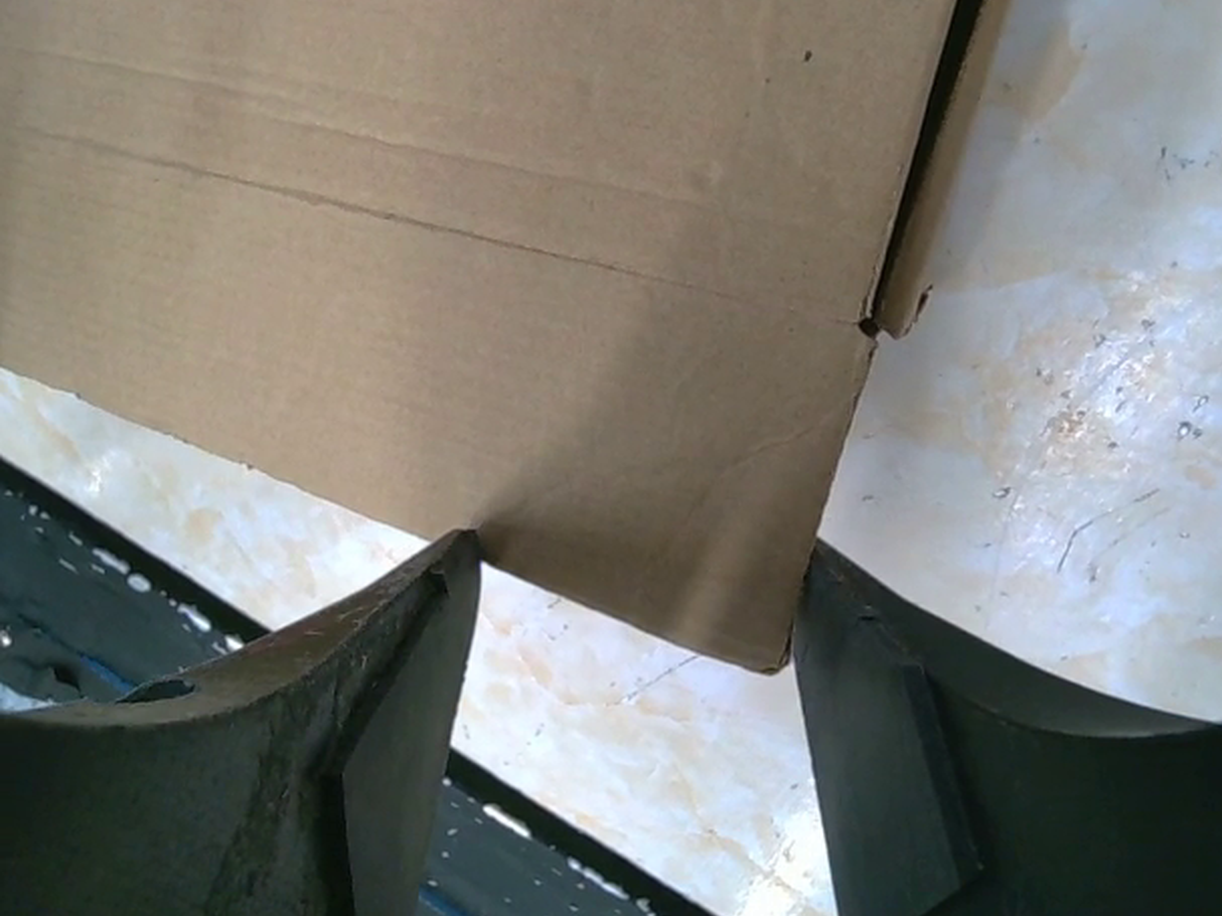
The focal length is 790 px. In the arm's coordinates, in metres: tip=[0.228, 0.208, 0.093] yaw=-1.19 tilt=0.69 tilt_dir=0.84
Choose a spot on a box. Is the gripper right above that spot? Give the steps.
Box: at (498, 248)
Spot straight below the gripper: (624, 554)
Gap right in the picture ≈ -0.022 m
Gap up in the picture ≈ 0.056 m
Picture right, in the arm's axes = (cos(yaw), sin(yaw)) = (cos(-1.19), sin(-1.19)) = (0.372, -0.928)
Picture up, in the arm's axes = (-sin(yaw), cos(yaw)) = (0.928, 0.372)
Move = gap right * picture right + gap up * picture up = -0.022 * (0.372, -0.928) + 0.056 * (0.928, 0.372) = (0.044, 0.041) m
Target = tip + move = (0.228, 0.208) + (0.044, 0.041) = (0.272, 0.249) m
Length of the move = sqrt(0.044^2 + 0.041^2) = 0.060 m
Lined up (within 0.02 m)? 0.060 >= 0.02, so no
